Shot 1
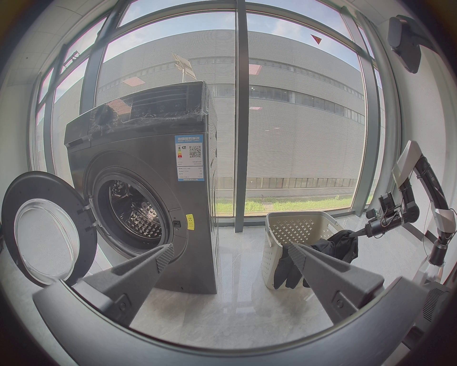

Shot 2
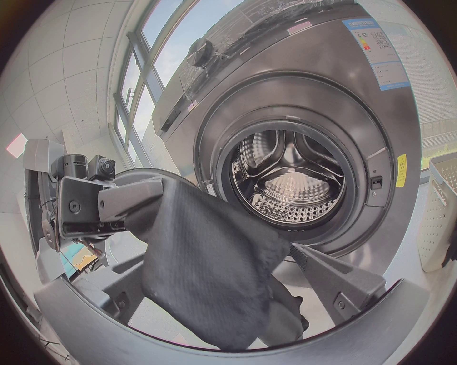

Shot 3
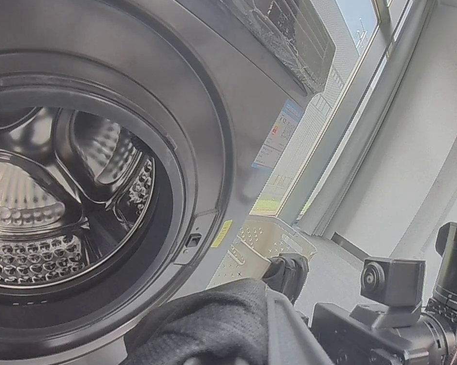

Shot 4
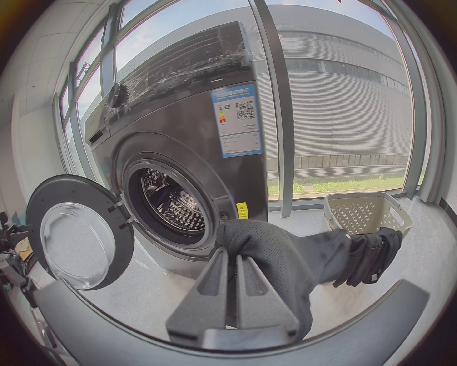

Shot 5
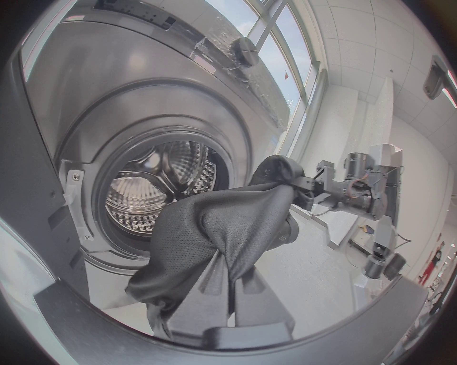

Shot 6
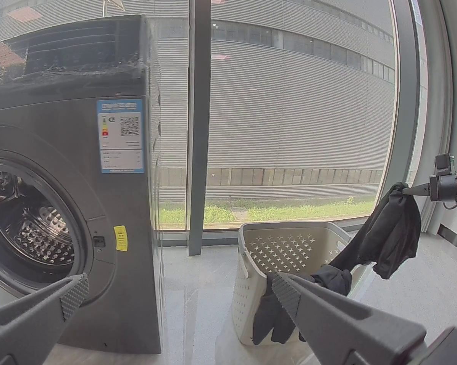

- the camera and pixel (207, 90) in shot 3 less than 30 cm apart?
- yes
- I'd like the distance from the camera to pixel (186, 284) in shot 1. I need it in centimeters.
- around 44.7 cm
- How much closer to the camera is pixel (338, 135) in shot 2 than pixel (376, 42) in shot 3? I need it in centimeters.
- 144.4 cm
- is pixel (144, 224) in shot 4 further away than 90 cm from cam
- no
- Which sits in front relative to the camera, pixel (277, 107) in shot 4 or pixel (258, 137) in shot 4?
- pixel (258, 137) in shot 4
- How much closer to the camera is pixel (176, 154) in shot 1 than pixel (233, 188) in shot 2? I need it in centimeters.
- 11.6 cm
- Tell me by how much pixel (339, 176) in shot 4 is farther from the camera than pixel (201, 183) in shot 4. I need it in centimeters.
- around 49.6 cm
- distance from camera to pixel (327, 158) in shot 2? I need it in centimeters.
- around 38.8 cm
